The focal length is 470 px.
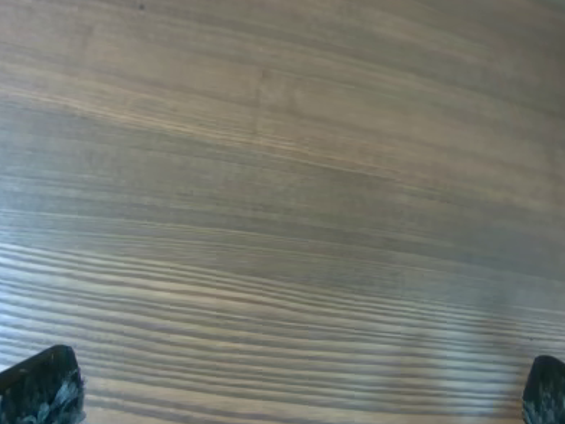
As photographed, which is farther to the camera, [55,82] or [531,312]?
[531,312]

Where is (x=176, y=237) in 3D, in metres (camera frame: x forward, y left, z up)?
(0.385, 0.085, -0.020)

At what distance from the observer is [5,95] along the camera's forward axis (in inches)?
15.49

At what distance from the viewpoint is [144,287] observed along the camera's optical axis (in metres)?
0.361

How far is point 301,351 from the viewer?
0.375 m

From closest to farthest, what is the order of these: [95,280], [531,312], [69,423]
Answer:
1. [69,423]
2. [95,280]
3. [531,312]

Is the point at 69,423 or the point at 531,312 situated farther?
the point at 531,312

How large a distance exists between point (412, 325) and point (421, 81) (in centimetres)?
29.7

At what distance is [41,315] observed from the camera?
1.095ft

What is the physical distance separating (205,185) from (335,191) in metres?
0.123

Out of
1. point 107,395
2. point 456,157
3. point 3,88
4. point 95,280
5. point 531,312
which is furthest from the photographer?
point 456,157

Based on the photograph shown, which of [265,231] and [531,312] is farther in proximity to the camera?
[531,312]

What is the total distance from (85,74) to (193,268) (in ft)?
0.664

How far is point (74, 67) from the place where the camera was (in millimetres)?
423

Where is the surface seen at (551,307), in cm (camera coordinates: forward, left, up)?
(46.6, -27.8, -9.9)

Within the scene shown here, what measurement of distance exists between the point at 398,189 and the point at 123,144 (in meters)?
0.264

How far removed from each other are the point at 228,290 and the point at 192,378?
71 mm

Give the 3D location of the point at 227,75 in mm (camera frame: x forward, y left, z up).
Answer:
(468, 55, 135)

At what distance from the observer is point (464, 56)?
596mm

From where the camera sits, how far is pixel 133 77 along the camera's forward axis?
1.431 feet

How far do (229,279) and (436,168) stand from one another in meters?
0.260

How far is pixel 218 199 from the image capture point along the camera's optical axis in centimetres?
40.9

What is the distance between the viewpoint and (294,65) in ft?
1.643
